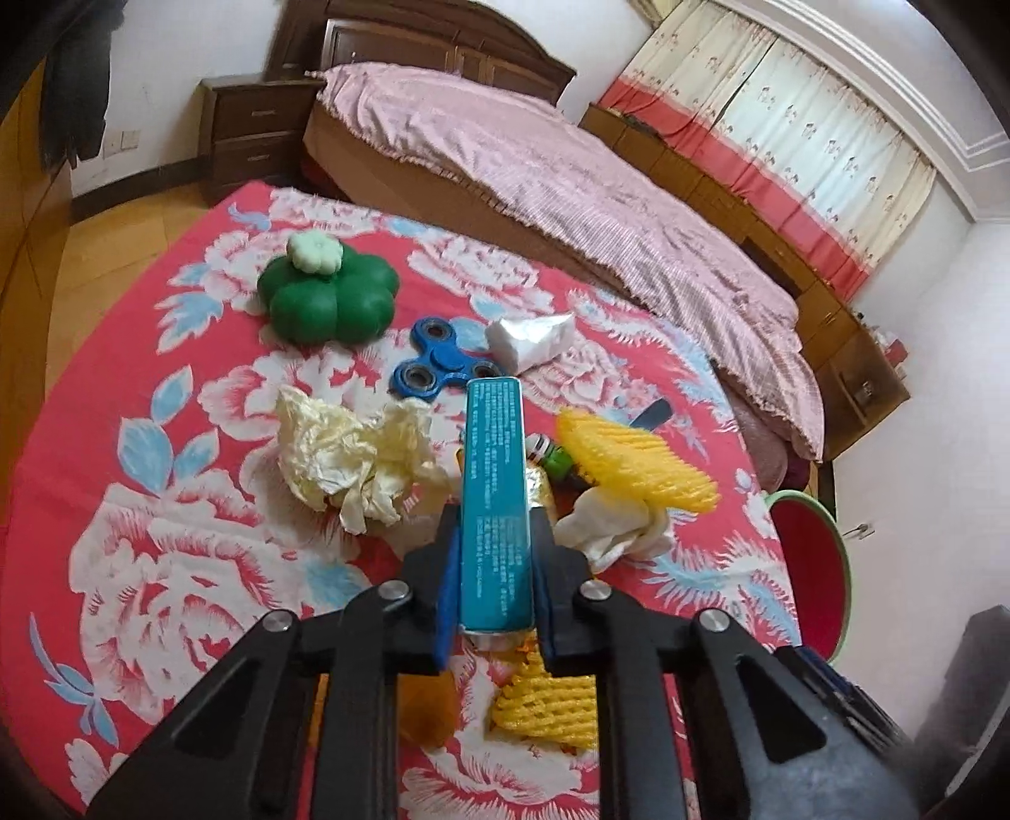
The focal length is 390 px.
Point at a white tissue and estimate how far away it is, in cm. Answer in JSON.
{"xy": [521, 345], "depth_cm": 24.8}
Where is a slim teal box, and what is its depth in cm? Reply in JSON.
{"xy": [496, 596], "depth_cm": 9.5}
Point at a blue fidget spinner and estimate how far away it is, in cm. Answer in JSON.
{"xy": [443, 366], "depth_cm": 22.9}
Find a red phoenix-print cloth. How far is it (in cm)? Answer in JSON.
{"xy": [180, 474], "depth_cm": 13.5}
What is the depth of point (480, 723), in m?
0.13
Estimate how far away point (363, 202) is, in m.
1.02
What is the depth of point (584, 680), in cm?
13.6
